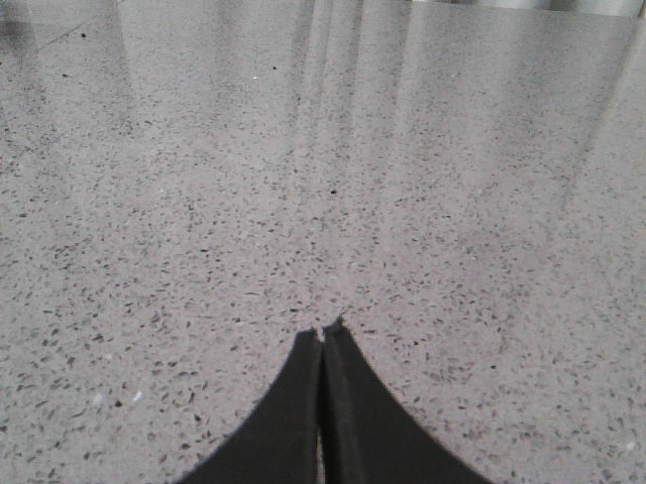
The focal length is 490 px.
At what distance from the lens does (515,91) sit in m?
0.363

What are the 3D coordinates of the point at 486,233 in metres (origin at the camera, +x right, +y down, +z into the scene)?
(0.072, 0.001, 0.223)

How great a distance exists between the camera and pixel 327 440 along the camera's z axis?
93 millimetres

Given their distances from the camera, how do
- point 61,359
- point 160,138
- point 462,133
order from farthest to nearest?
point 462,133
point 160,138
point 61,359

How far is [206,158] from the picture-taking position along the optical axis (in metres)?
0.264

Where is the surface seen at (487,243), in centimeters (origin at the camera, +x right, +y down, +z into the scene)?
(7.0, 0.5, 21.7)

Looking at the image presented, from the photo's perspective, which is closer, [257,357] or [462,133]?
[257,357]

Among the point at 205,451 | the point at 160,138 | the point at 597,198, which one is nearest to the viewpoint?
the point at 205,451

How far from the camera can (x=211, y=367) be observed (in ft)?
0.520

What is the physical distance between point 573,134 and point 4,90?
36.1cm

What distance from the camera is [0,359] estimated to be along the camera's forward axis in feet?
0.517

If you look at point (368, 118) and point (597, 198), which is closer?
point (597, 198)

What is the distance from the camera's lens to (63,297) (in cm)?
17.9

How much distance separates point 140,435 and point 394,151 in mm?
197

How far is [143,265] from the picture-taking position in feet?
0.640

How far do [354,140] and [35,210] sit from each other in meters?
0.167

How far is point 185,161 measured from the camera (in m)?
0.261

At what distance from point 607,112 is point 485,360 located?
0.833ft

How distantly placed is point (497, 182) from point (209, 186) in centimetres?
14.8

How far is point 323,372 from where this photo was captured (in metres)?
0.092

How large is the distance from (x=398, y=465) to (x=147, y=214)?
0.185m

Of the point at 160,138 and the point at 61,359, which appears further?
the point at 160,138

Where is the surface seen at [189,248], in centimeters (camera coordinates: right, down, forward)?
(-5.7, 0.7, 20.5)
